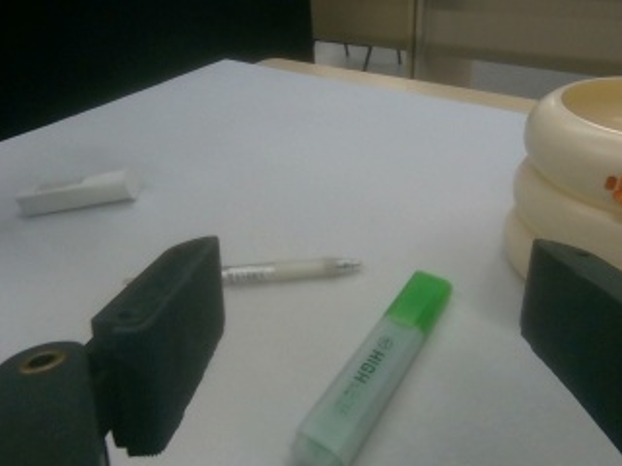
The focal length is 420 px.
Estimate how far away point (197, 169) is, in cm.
38.4
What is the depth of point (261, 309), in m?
0.246
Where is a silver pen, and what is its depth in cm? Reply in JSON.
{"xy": [321, 266], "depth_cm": 25.9}
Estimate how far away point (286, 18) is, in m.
1.228
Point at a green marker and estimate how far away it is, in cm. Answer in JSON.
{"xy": [335, 428], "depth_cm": 17.3}
